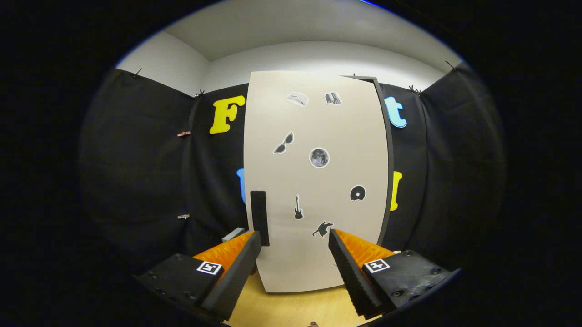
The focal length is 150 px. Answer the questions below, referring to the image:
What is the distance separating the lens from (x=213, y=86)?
1.00 meters

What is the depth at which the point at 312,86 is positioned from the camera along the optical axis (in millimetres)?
296

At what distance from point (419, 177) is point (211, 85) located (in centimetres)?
191.2

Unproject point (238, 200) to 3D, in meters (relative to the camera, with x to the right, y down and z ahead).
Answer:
(-0.339, 0.215, 0.826)

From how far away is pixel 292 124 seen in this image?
0.29 meters

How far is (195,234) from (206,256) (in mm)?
1059

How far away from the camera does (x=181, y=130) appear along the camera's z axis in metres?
0.79

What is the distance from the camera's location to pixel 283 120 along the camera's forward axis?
0.29 metres

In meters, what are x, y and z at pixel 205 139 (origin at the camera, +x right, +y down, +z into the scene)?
(-0.602, -0.232, 0.849)

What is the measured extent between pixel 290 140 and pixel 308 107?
9.4 centimetres

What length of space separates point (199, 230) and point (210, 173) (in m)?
0.49

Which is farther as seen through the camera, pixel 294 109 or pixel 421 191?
pixel 421 191

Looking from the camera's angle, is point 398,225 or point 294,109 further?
point 398,225

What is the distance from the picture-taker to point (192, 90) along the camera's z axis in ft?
3.08

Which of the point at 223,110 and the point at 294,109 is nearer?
the point at 294,109

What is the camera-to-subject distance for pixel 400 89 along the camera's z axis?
76.9cm

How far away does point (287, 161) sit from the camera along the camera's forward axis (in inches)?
11.51

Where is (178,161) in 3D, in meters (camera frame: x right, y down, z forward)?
(-0.783, -0.062, 0.774)

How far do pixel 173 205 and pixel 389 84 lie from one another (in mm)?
1815

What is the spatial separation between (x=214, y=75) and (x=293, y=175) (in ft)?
4.92

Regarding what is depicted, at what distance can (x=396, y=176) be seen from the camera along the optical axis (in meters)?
0.80
